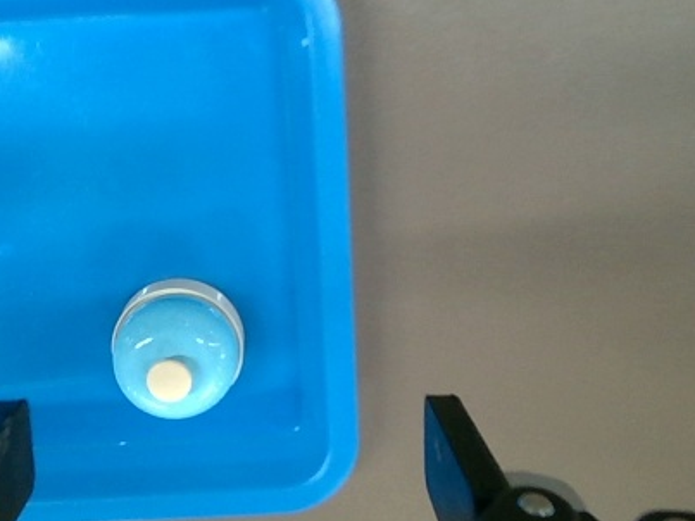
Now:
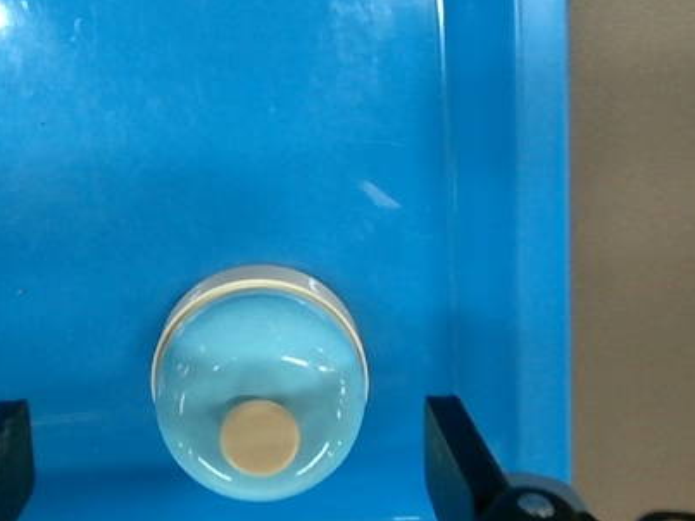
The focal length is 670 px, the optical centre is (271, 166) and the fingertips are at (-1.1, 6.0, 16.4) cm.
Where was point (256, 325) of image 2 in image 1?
[170, 316]
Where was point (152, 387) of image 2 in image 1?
[112, 351]
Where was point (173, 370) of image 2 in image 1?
[123, 342]
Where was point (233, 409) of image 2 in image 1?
[155, 364]
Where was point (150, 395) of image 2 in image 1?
[112, 356]
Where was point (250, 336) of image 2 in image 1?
[166, 323]
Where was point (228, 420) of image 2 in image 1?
[152, 370]
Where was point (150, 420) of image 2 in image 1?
[112, 372]
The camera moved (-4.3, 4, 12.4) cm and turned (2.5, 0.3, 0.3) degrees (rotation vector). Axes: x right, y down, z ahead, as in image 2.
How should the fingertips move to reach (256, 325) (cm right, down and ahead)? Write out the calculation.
In image 1: (170, 316)
Lens distortion: small
Without the rotation = (170, 316) rotated by (-2.5, -0.3, -0.3) degrees = (166, 348)
Parallax in x = 166 - 256 = -90 px
Pixels from centre = 166 - 271 = -105 px
Depth = (focal length * move right - pixels from centre * move ahead) / parallax = (670 * (-4.3) - (-105) * 12.4) / (-90) = (-2881 - (-1302)) / (-90) = -1579 / (-90) = 17.5 cm
Right of the camera = (x - centre x) * depth / focal length = (256 - 271) * 17.5 / 670 = -0.4 cm
Down from the camera = (y - centre y) * depth / focal length = (325 - 166) * 17.5 / 670 = 4.2 cm
Offset = (right, down, depth) - fingertips = (-0.4, 4.2, 17.5) - (-1.1, 6.0, 16.4) = (0.7, -1.8, 1.1) cm
Between the fingers? maybe
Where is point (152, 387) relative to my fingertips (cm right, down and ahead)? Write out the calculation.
In image 1: (112, 351)
Lens distortion: small
Without the rotation = (112, 351) rotated by (-2.5, -0.3, -0.3) degrees = (107, 384)
Parallax in x = 107 - 152 = -45 px
Pixels from centre = 107 - 271 = -164 px
Depth = (focal length * move right - pixels from centre * move ahead) / parallax = (670 * (-4.3) - (-164) * 12.4) / (-45) = (-2881 - (-2033.6)) / (-45) = -847.4 / (-45) = 18.8 cm
Right of the camera = (x - centre x) * depth / focal length = (152 - 271) * 18.8 / 670 = -3.3 cm
Down from the camera = (y - centre y) * depth / focal length = (387 - 166) * 18.8 / 670 = 6.2 cm
Offset = (right, down, depth) - fingertips = (-3.3, 6.2, 18.8) - (-1.1, 6.0, 16.4) = (-2.2, 0.2, 2.4) cm
Between the fingers? no
